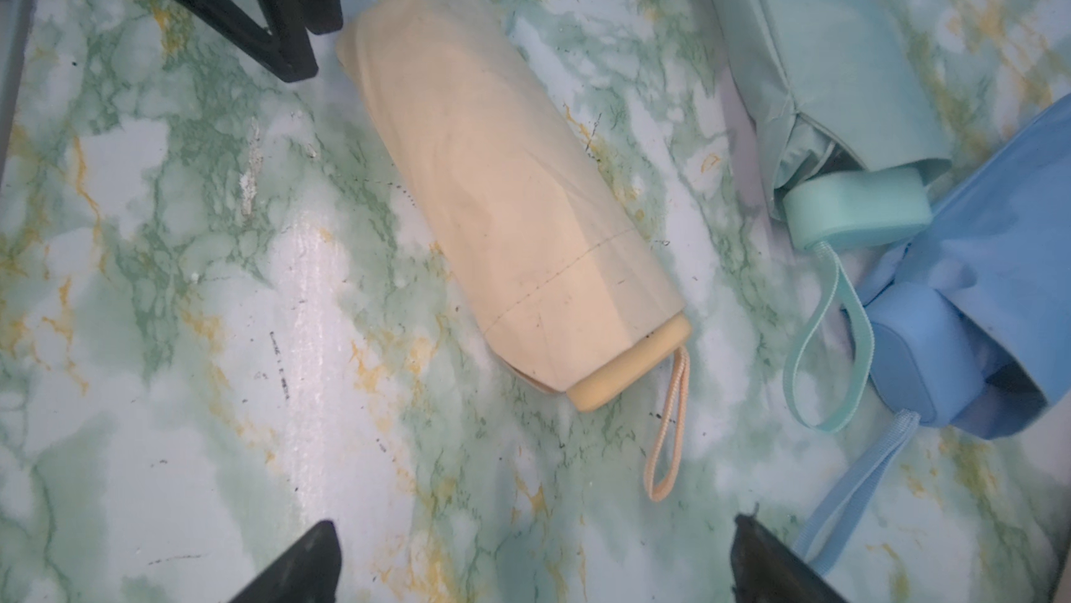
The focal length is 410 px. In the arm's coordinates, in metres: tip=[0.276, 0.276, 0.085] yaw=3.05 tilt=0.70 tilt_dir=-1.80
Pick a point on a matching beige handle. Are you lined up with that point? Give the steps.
Matching beige handle: pixel (627, 361)
Going straight down, the gripper lands at: (504, 485)
Offset right in the image ≈ 0.039 m
Offset up in the image ≈ 0.043 m
Image right, in the arm's axes = (cos(yaw), sin(yaw)) = (cos(3.05), sin(3.05)) = (-0.996, 0.091)
Image up, in the arm's axes = (-sin(yaw), cos(yaw)) = (-0.091, -0.996)
Move = offset right * image right + offset up * image up = 0.039 * (-0.996, 0.091) + 0.043 * (-0.091, -0.996) = (-0.043, -0.039) m
New position = tip + move = (0.276, 0.276) + (-0.043, -0.039) = (0.233, 0.237) m
Length of the move = sqrt((-0.043)^2 + (-0.039)^2) = 0.058 m
Lined up (within 0.02 m)? 0.058 >= 0.02, so no
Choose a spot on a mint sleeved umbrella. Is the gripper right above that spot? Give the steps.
Mint sleeved umbrella: pixel (834, 65)
Going straight down, the gripper lands at: (504, 485)
Offset right in the image ≈ 0.122 m
Offset up in the image ≈ 0.151 m
Image right, in the arm's axes = (cos(yaw), sin(yaw)) = (cos(3.05), sin(3.05)) = (-0.996, 0.091)
Image up, in the arm's axes = (-sin(yaw), cos(yaw)) = (-0.091, -0.996)
Move = offset right * image right + offset up * image up = 0.122 * (-0.996, 0.091) + 0.151 * (-0.091, -0.996) = (-0.135, -0.139) m
New position = tip + move = (0.276, 0.276) + (-0.135, -0.139) = (0.141, 0.137) m
Length of the move = sqrt((-0.135)^2 + (-0.139)^2) = 0.194 m
Lined up (within 0.02 m)? 0.194 >= 0.02, so no
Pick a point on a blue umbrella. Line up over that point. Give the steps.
Blue umbrella: pixel (1001, 265)
Going straight down, the gripper lands at: (504, 485)
Offset right in the image ≈ 0.184 m
Offset up in the image ≈ 0.079 m
Image right, in the arm's axes = (cos(yaw), sin(yaw)) = (cos(3.05), sin(3.05)) = (-0.996, 0.091)
Image up, in the arm's axes = (-sin(yaw), cos(yaw)) = (-0.091, -0.996)
Move = offset right * image right + offset up * image up = 0.184 * (-0.996, 0.091) + 0.079 * (-0.091, -0.996) = (-0.190, -0.062) m
New position = tip + move = (0.276, 0.276) + (-0.190, -0.062) = (0.086, 0.214) m
Length of the move = sqrt((-0.190)^2 + (-0.062)^2) = 0.200 m
Already lined up (within 0.02 m)? 0.200 >= 0.02, so no
